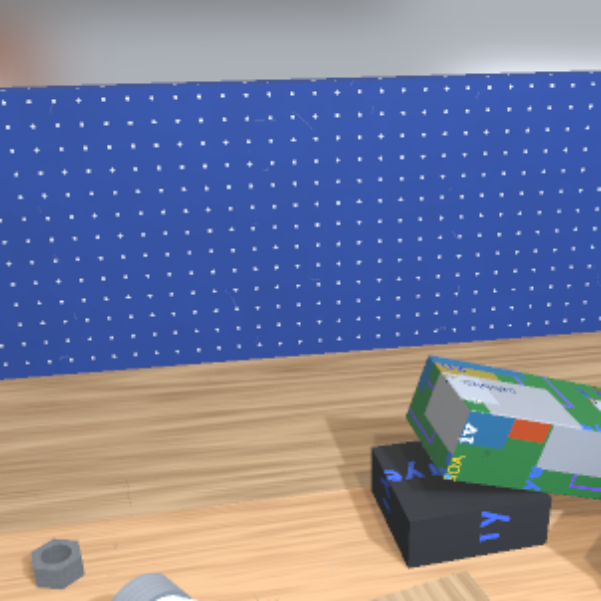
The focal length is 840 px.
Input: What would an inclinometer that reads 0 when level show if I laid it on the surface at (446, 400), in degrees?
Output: 71
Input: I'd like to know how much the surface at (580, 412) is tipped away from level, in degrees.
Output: 18
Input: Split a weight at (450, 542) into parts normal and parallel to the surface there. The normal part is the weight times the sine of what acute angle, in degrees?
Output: 0
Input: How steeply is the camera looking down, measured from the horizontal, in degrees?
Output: 23
